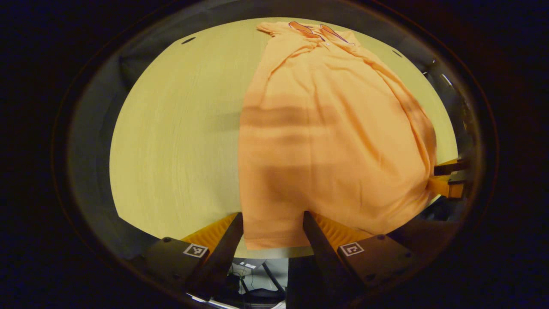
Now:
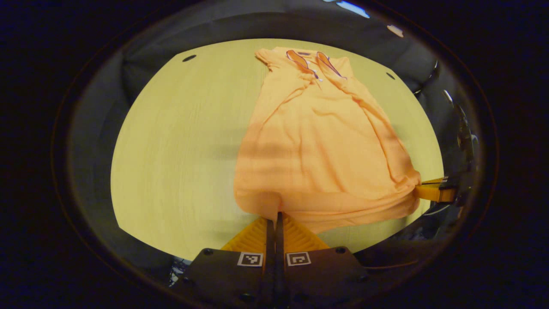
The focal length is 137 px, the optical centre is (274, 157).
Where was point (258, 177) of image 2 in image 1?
[266, 129]
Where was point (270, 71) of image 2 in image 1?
[273, 37]
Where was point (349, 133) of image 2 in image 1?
[368, 88]
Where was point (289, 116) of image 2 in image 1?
[299, 68]
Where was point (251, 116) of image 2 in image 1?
[255, 71]
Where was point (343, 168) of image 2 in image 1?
[370, 122]
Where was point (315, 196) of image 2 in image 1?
[342, 154]
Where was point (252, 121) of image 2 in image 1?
[257, 74]
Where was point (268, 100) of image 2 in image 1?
[273, 56]
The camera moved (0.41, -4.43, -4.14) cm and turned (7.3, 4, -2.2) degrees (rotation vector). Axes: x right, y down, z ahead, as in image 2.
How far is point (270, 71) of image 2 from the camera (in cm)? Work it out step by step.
In image 1: (273, 37)
Lens distortion: too large to triangulate
Estimated depth ≈ 26.7 cm
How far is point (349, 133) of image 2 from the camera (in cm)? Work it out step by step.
In image 1: (368, 88)
Lens distortion: too large to triangulate
Estimated depth ≈ 21.0 cm
